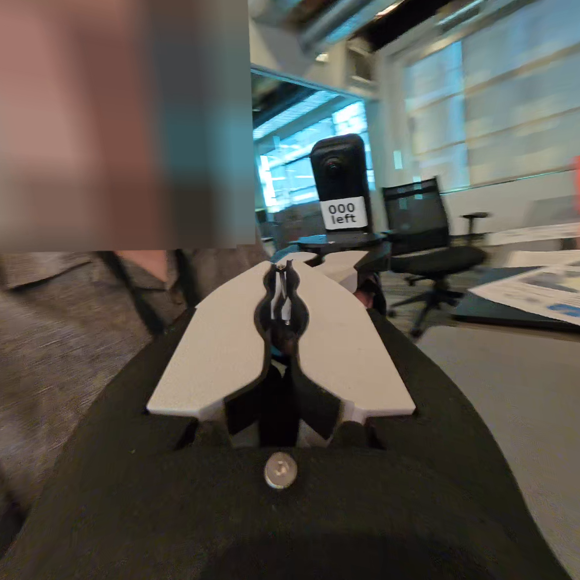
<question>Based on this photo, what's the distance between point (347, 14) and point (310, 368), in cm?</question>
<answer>The distance is about 397.1 cm.</answer>
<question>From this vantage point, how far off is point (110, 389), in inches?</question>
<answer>Roughly 2.6 in.</answer>
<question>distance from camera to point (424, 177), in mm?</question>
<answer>Close to 4668 mm.</answer>
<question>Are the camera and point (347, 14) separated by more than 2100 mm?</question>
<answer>yes</answer>
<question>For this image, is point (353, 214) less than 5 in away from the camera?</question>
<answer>no</answer>
